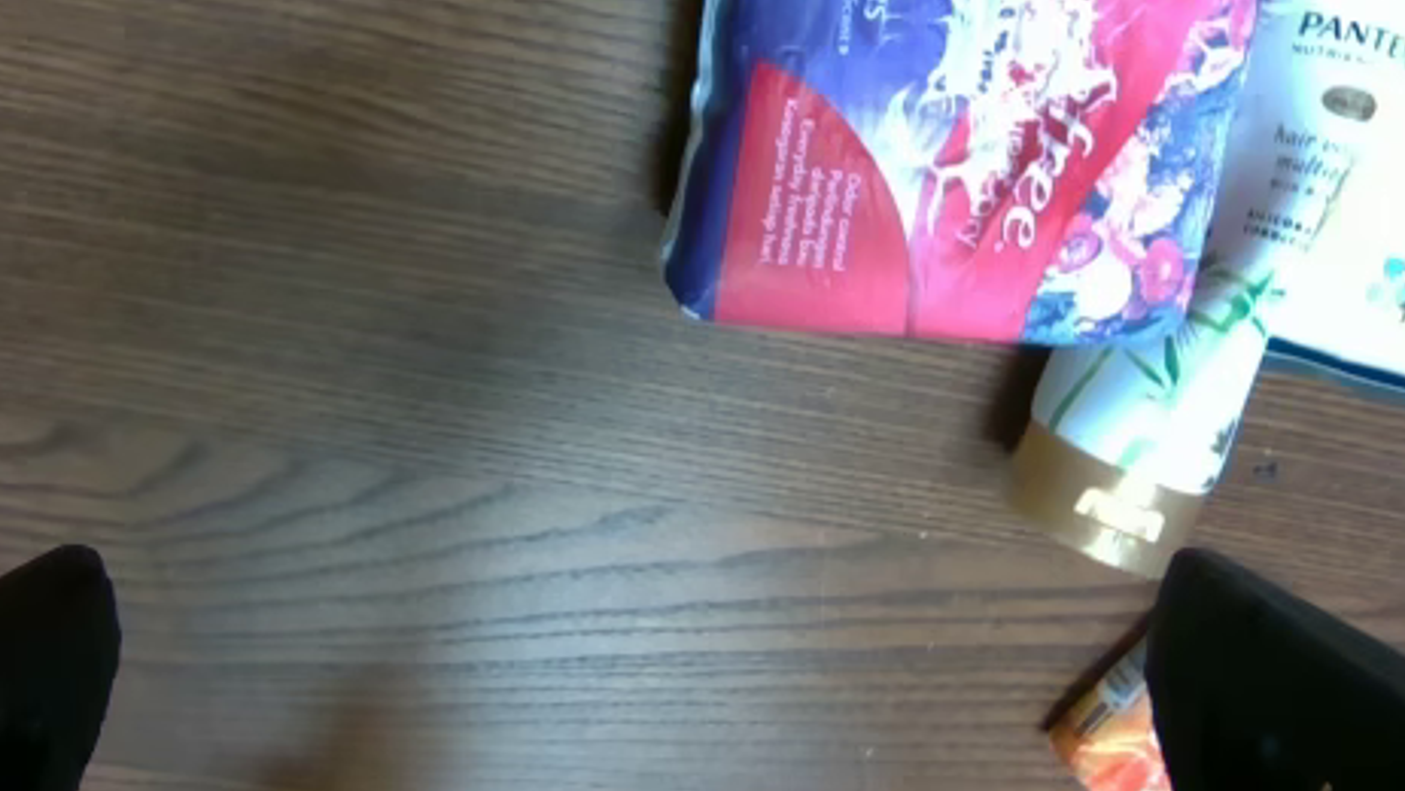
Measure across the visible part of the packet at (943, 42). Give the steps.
Physical size ≈ 12.0 cm
Opposite edges: (706, 13), (1240, 80)
Size in the image = sqrt((1240 - 706)^2 + (80 - 13)^2) = 538 px
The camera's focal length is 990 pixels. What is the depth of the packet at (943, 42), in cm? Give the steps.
Distance = focal length * physical size / size in the image = 990 * 12.0 / 538 = 22.1 cm
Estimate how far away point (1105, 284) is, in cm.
23.2
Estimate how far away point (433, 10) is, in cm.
26.6
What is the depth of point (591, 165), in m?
0.279
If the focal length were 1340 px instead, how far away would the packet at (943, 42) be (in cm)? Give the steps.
Distance = focal length * physical size / size in the image = 1340 * 12.0 / 538 = 29.9 cm
